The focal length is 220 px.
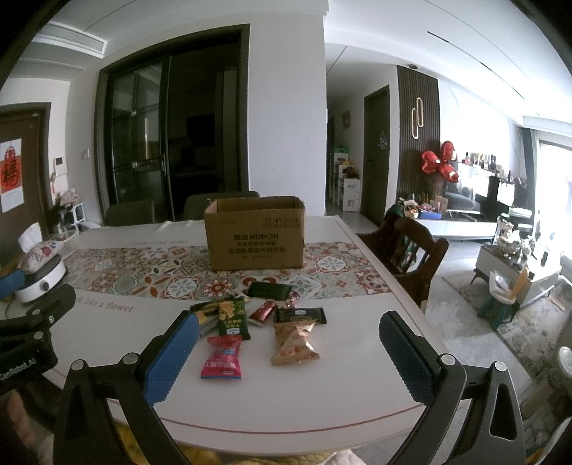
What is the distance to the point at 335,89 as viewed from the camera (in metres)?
3.274

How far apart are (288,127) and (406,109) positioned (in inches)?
68.78

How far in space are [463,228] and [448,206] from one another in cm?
38.0

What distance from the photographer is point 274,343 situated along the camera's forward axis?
0.324 m

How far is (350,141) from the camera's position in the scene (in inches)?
152.12

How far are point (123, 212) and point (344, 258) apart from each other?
1.127 m

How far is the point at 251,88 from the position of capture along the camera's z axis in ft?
4.342

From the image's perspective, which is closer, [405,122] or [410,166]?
[405,122]

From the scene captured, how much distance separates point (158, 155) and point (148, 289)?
1652 millimetres

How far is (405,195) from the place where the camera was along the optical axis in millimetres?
2506

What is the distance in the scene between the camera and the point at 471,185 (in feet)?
7.764

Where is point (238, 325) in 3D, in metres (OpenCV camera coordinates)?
(-0.083, 0.129, 0.336)

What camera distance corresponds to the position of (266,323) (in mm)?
366

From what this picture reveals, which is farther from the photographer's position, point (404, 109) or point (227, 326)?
point (404, 109)

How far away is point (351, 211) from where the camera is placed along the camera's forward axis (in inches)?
150.63

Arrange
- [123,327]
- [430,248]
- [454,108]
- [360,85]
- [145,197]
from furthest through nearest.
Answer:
[360,85] → [454,108] → [145,197] → [430,248] → [123,327]

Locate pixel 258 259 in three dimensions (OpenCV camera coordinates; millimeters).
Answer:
(-75, 31, 525)

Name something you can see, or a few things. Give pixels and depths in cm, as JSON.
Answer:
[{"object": "open cardboard box", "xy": [255, 233], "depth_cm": 49.5}, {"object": "tan packet", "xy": [293, 343], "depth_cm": 28.8}, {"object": "dark wrapper", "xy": [300, 315], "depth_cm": 37.1}, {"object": "pink packet", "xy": [222, 357], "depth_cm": 26.8}, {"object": "wooden chair", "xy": [408, 258], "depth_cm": 73.1}, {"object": "green packet", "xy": [232, 318], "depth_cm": 34.7}]
